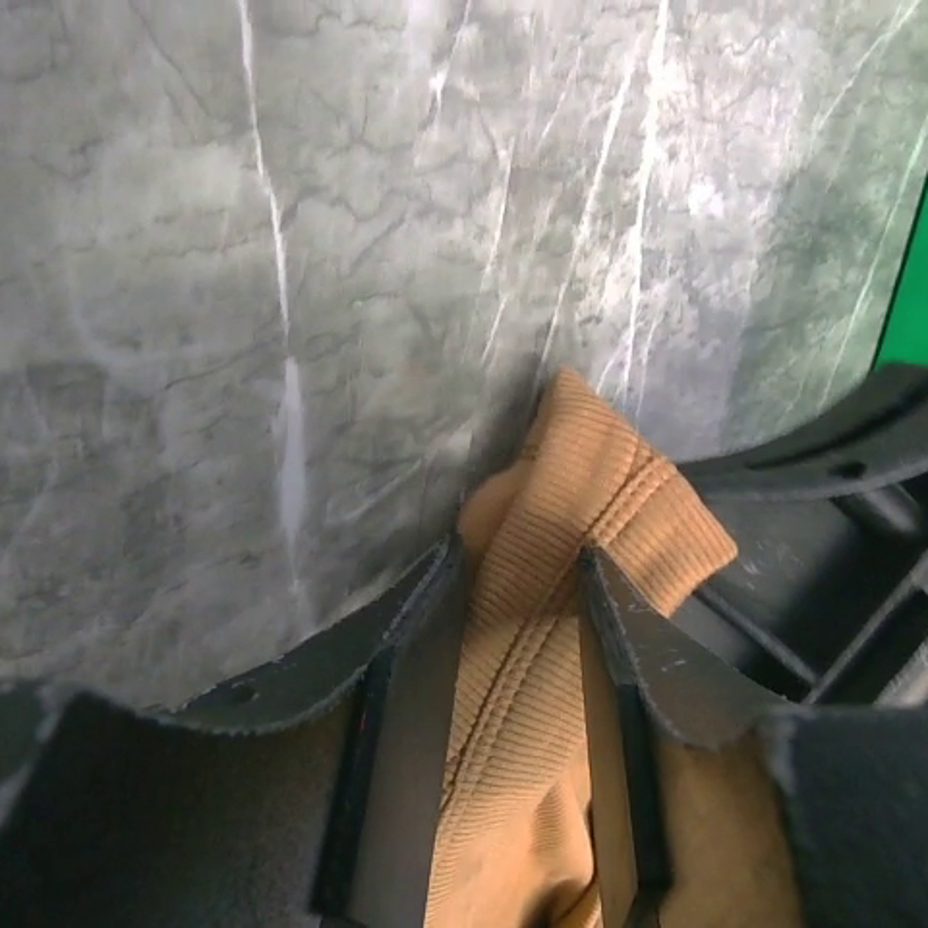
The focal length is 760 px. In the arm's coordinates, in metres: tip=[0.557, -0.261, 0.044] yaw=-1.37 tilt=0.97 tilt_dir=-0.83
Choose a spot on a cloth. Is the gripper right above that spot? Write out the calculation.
Cloth: pixel (584, 484)
Spot straight below the gripper: (520, 558)
Error right in the image ≈ 0.014 m
Error up in the image ≈ 0.013 m
Image right, in the arm's axes = (cos(yaw), sin(yaw)) = (cos(-1.37), sin(-1.37)) = (0.199, -0.980)
Image up, in the arm's axes = (-sin(yaw), cos(yaw)) = (0.980, 0.199)
Move = error right × image right + error up × image up = 0.014 × (0.199, -0.980) + 0.013 × (0.980, 0.199) = (0.016, -0.011) m
Goal = tip + move = (0.557, -0.261) + (0.016, -0.011) = (0.573, -0.272) m
Length of the move = √(0.016² + (-0.011)²) = 0.019 m
Lined up (within 0.02 m)? 0.019 < 0.02, so yes
